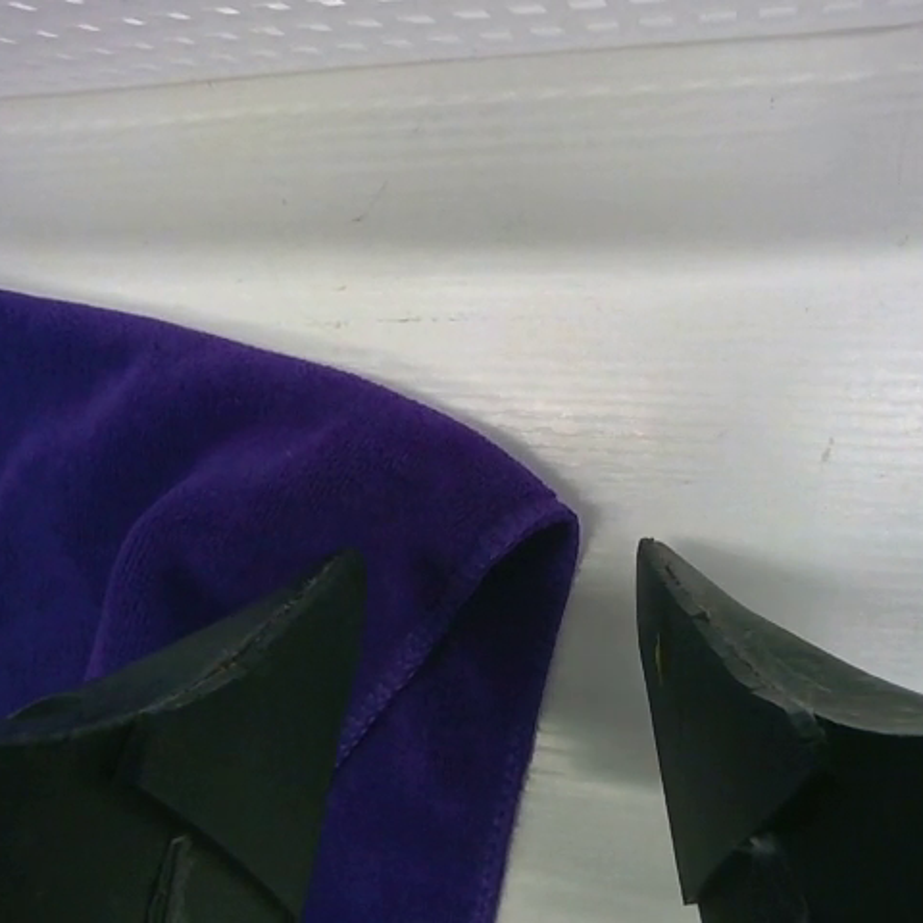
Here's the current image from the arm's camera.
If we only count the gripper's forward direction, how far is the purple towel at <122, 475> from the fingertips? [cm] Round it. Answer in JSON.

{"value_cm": 4}

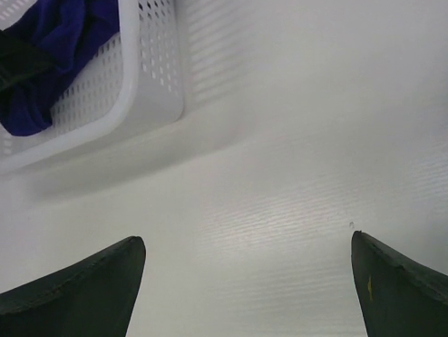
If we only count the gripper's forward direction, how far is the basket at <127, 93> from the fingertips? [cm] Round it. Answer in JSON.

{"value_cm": 13}

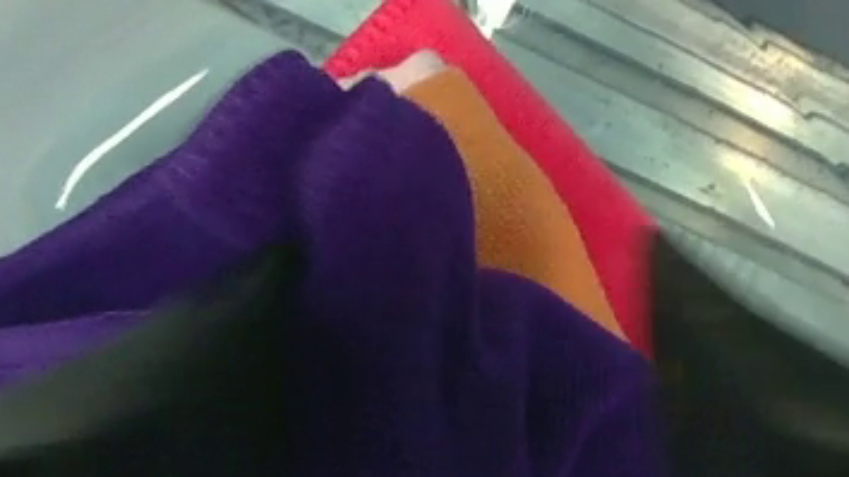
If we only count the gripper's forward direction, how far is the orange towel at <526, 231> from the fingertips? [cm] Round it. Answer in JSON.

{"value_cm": 1}

